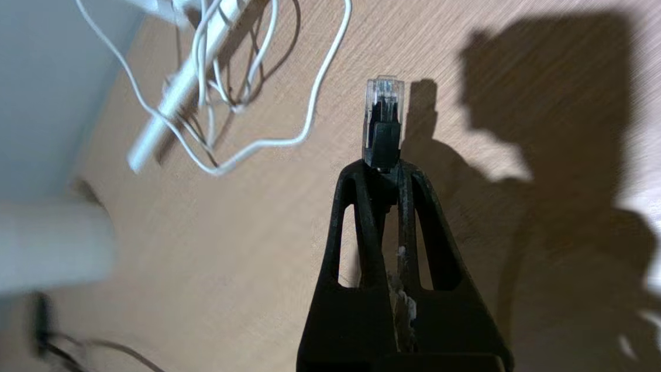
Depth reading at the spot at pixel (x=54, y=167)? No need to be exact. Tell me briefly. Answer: It's 0.47m away.
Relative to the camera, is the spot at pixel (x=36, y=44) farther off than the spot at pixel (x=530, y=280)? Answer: Yes.
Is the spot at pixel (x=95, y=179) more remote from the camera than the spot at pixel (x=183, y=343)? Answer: Yes.
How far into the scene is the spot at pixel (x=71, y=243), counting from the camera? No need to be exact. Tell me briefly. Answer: The camera is 0.40m from the spot at pixel (x=71, y=243).
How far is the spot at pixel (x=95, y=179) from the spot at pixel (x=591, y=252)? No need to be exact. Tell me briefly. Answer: Approximately 0.49m.
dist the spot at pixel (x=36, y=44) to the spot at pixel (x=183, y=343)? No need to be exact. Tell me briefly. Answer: ~0.30m
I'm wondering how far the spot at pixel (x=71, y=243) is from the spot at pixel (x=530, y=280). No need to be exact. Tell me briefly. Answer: About 0.43m.
